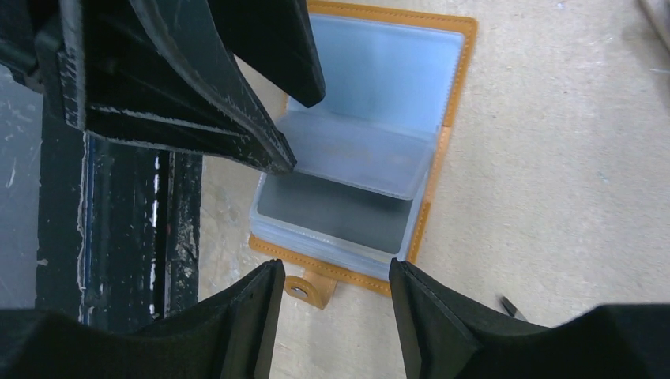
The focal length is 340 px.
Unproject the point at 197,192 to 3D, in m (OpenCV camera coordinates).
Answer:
(-0.101, -0.001, 0.240)

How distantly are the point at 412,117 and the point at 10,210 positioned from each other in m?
0.329

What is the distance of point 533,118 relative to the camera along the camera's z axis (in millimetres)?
179

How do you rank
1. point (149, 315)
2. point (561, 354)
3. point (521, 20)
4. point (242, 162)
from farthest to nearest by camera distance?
1. point (149, 315)
2. point (521, 20)
3. point (242, 162)
4. point (561, 354)

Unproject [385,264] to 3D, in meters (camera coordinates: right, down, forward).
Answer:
(0.023, 0.037, 0.180)

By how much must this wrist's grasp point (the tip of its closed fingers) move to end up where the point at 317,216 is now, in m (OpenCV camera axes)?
(-0.011, -0.014, 0.033)

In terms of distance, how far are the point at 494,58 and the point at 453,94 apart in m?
0.028

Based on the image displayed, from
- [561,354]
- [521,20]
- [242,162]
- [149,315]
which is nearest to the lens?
[561,354]

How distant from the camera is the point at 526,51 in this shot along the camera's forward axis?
0.590 ft

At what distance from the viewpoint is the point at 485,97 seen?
0.186 meters

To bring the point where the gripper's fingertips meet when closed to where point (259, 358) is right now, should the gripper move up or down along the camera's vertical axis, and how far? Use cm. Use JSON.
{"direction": "down", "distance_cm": 2.7}

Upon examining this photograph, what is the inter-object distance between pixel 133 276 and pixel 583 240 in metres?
0.290

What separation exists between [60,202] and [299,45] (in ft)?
0.802

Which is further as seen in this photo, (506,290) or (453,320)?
(506,290)

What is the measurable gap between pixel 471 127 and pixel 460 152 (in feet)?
0.049

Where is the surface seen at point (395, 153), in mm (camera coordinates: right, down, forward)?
(28, -21, 177)

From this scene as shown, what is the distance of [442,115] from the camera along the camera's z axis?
0.607 feet

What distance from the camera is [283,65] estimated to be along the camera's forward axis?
0.157 m

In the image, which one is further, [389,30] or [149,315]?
[149,315]

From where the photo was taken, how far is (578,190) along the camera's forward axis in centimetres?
17.4

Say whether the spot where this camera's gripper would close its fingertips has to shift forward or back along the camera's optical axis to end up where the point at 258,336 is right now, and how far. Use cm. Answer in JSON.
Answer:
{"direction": "back", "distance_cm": 3.9}

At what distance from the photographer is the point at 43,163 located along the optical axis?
0.269 metres

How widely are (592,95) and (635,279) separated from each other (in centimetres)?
9.4

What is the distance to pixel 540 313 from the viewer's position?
0.180m

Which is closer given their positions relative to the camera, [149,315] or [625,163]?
[625,163]

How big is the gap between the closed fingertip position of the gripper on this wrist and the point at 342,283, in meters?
0.068

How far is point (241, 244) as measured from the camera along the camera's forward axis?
23.0cm
